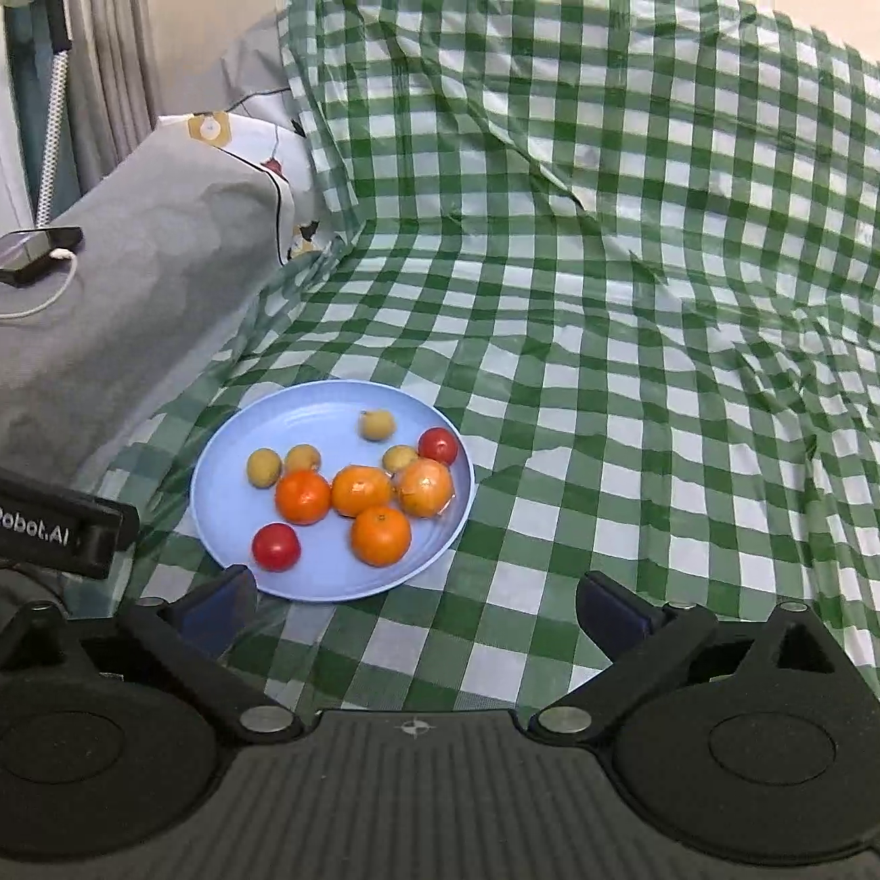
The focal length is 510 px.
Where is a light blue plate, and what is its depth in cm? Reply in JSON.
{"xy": [317, 413], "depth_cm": 40.4}
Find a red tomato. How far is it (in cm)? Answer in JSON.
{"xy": [276, 548], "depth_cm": 30.5}
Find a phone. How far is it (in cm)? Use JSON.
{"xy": [20, 260], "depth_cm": 29.8}
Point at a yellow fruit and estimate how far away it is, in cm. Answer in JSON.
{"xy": [265, 466], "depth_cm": 35.1}
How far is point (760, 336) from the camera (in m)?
0.503
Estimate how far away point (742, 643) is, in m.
0.073
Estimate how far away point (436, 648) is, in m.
0.284
